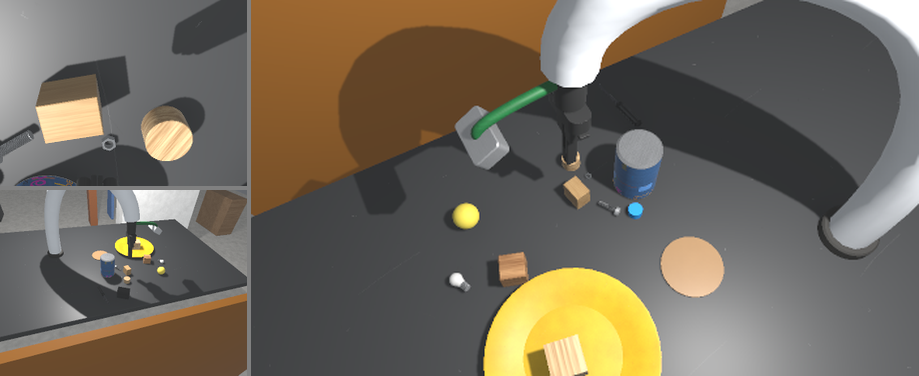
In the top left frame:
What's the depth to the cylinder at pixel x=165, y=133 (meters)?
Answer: 0.255 m
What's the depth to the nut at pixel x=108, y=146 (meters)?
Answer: 0.280 m
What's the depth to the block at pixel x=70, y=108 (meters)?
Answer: 0.224 m
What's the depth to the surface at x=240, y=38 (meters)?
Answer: 0.257 m
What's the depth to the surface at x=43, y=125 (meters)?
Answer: 0.227 m
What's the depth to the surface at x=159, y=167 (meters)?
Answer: 0.294 m
